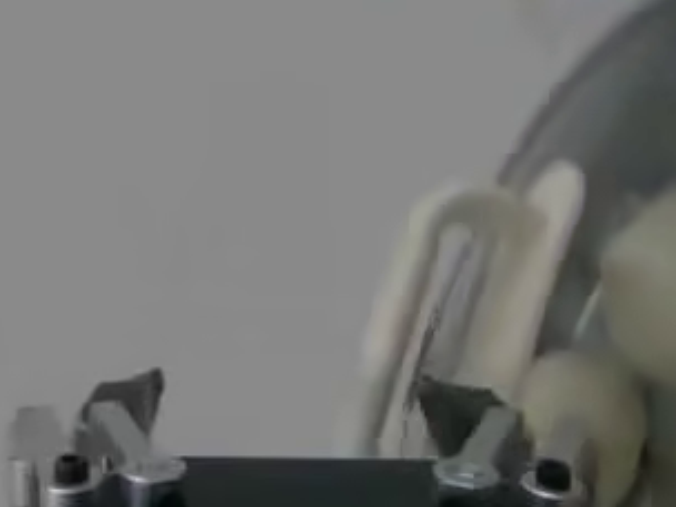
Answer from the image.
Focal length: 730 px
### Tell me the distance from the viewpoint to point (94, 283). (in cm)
53.5 centimetres

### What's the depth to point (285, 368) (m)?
0.566 metres

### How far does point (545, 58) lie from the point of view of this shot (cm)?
62.8 centimetres

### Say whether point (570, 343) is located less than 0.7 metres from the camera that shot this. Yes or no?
Yes

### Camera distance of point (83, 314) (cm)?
53.1 centimetres

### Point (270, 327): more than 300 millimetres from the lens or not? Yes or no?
Yes

